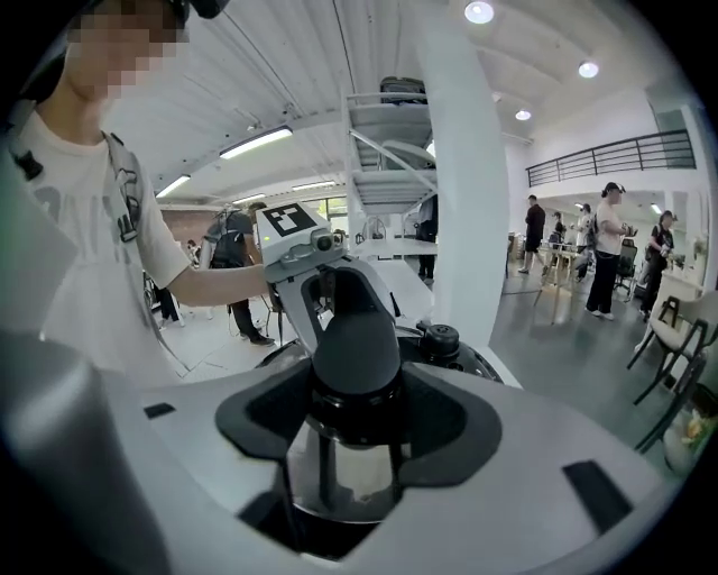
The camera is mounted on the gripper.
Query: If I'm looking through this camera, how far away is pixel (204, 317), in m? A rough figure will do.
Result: about 2.44 meters
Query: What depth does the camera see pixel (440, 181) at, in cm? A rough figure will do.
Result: about 68 centimeters
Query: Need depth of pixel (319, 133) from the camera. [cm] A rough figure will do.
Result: about 231 centimeters
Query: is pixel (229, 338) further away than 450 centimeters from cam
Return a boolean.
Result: false
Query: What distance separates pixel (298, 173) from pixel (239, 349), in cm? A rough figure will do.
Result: about 418 centimeters
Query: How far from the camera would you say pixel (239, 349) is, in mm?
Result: about 1678 millimeters
